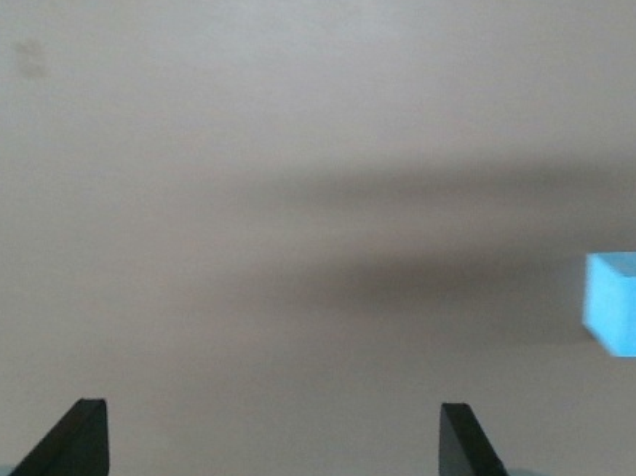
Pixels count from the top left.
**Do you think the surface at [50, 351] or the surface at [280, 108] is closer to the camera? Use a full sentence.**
Looking at the surface at [50, 351] and the surface at [280, 108], what sits nearer the lens is the surface at [280, 108].

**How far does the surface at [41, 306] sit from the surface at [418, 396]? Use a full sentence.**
In the real scene, the surface at [418, 396] and the surface at [41, 306] are separated by 0.342 m, point to point.

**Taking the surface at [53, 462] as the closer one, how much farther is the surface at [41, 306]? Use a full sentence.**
The range offset of the surface at [41, 306] beyond the surface at [53, 462] is 0.380 m.

